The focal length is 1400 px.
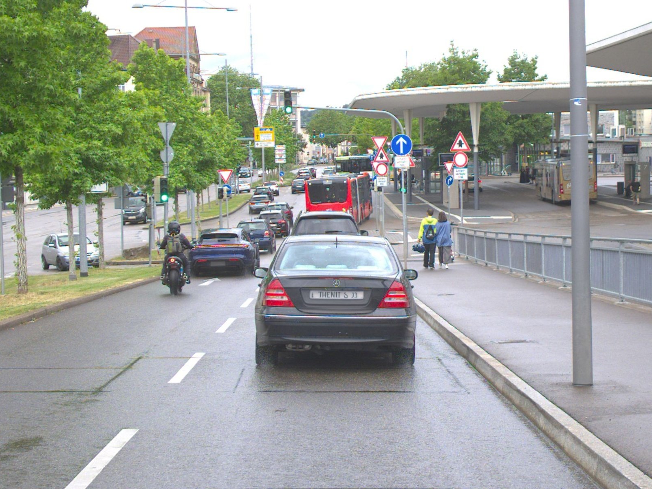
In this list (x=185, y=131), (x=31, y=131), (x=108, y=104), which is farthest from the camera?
(x=185, y=131)

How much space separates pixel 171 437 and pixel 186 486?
197 cm

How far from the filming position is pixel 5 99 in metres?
26.6

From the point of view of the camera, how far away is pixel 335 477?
27.7 ft

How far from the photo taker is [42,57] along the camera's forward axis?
2655 centimetres

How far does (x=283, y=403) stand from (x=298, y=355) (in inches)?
102

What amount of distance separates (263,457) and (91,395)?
12.2ft

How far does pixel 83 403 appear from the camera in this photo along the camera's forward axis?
1183 cm

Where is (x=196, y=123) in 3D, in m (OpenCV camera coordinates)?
(-5.16, -4.80, 55.65)

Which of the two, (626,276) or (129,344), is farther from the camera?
(626,276)

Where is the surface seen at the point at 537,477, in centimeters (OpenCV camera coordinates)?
(128, 140, 843)

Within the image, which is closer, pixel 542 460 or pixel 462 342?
pixel 542 460

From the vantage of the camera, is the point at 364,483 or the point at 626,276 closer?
the point at 364,483

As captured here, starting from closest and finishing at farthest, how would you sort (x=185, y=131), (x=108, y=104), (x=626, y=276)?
1. (x=626, y=276)
2. (x=108, y=104)
3. (x=185, y=131)

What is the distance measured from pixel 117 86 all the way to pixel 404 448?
28694mm

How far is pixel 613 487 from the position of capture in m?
7.85

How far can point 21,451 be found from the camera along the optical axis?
9.37m

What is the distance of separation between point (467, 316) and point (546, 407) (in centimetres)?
974

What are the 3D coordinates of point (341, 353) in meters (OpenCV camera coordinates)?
(0.15, 1.07, 13.80)

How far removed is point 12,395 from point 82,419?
1.84 meters

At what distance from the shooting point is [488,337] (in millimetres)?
16534

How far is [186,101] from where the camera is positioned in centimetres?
5520

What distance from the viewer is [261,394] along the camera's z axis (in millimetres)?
12559
